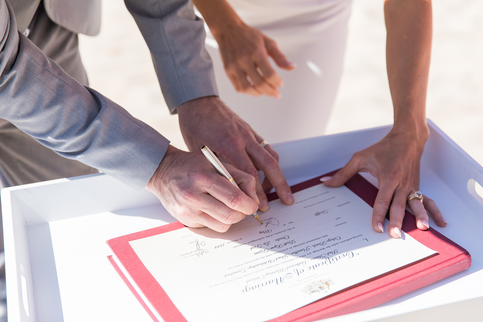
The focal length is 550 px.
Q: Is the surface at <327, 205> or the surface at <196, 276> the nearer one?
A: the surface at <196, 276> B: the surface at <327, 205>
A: A
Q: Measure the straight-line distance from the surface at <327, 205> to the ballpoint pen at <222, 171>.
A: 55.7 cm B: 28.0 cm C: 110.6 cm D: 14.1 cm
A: D
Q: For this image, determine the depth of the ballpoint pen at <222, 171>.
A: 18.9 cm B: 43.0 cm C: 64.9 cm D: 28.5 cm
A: C
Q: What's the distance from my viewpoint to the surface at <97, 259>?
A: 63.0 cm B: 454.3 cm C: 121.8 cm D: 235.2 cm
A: A
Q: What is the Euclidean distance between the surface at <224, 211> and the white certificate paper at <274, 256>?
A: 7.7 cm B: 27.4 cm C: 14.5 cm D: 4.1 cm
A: A
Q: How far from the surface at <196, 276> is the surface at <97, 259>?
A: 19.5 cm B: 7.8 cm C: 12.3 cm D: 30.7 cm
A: C
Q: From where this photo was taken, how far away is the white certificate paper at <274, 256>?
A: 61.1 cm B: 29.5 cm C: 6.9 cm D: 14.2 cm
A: A
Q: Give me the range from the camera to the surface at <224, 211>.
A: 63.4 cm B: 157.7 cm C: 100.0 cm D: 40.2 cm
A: A
